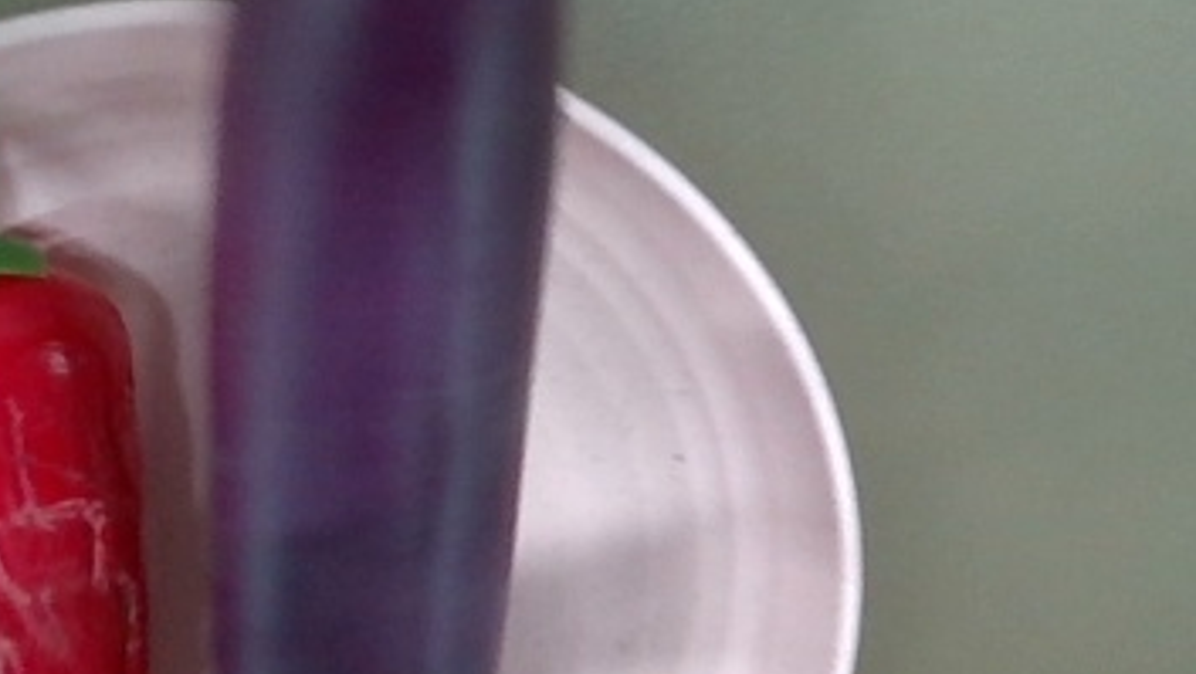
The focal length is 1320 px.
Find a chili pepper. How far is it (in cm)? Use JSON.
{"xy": [42, 563], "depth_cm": 17.4}
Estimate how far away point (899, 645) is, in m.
0.251
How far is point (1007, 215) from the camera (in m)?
0.233
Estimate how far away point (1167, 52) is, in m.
0.233
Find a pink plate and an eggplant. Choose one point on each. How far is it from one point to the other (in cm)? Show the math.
Pink plate: at (672, 360), depth ~ 20.4 cm
Eggplant: at (381, 397), depth ~ 17.8 cm
Offset across the image ~ 4.3 cm
Depth offset = 20.4 - 17.8 = 2.6 cm
Straight-line distance = sqrt(offset across the image**2 + depth offset**2) = sqrt(4.3**2 + 2.6**2) = 5.0 cm
